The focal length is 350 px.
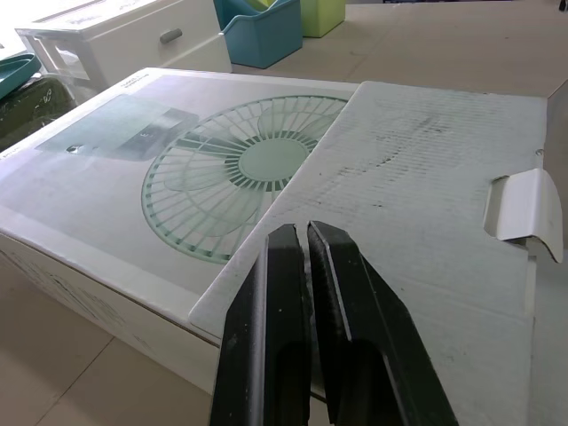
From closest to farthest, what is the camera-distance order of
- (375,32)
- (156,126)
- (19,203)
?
(19,203) < (156,126) < (375,32)

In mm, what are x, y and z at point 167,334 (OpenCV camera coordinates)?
(-39, 41, 115)

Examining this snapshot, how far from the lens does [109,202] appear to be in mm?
138

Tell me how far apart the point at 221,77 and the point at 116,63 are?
0.170m

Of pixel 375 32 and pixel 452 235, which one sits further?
pixel 375 32

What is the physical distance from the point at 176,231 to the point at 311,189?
50mm

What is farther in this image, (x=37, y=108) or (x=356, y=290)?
(x=37, y=108)

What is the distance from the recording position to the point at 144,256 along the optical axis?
114mm

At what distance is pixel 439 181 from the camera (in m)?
0.119

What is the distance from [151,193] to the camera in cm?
13.8

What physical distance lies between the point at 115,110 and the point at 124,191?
8.6cm

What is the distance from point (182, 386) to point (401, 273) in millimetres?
123

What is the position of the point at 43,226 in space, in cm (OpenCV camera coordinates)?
(-9.4, 0.6, 13.4)

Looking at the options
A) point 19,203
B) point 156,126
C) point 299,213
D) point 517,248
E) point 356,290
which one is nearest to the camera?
point 356,290

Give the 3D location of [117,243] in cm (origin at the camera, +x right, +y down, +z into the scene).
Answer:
(-5.8, 1.1, 12.0)

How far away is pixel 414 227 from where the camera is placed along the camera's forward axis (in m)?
0.106

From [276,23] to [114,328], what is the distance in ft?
1.298

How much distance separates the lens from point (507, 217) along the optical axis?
103 mm

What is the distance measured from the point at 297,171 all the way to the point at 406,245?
0.167 feet

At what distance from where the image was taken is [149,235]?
0.121m

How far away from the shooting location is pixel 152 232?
0.121 m

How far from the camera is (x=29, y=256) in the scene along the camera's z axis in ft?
0.475

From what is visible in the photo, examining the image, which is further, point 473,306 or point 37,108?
point 37,108
